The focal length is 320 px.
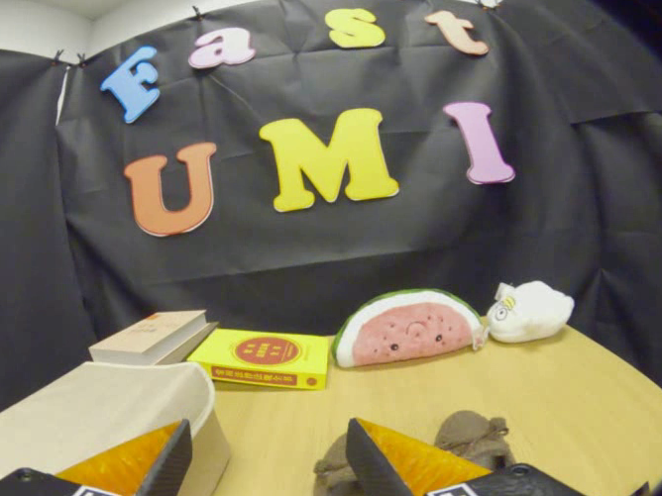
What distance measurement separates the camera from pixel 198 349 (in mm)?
546

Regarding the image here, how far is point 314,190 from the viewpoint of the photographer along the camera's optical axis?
2.940 ft

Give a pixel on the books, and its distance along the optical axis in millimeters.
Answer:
(219,346), 570 millimeters

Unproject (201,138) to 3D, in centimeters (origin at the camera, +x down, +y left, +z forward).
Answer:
(-41.8, 39.4, 90.9)

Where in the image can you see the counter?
(586,395)

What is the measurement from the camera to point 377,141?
88.4 centimetres

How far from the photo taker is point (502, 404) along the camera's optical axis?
369mm

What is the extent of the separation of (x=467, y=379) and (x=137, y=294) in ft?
3.209

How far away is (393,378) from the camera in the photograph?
51.0 centimetres

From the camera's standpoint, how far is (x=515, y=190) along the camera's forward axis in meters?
0.875

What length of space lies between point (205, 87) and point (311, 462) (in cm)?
117.7

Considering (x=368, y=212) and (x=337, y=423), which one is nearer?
(x=337, y=423)

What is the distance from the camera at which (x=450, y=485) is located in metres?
0.072

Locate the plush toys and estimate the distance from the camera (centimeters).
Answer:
(447, 321), 57.5 centimeters

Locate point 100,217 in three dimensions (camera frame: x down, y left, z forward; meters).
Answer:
(-0.148, 0.781, 0.891)

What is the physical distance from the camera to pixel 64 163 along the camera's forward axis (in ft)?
2.837

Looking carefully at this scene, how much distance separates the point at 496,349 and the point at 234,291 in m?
0.726

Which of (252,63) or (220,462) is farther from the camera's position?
(252,63)

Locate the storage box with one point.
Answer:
(100, 415)

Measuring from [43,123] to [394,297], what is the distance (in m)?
1.427

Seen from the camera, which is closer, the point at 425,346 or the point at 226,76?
the point at 425,346
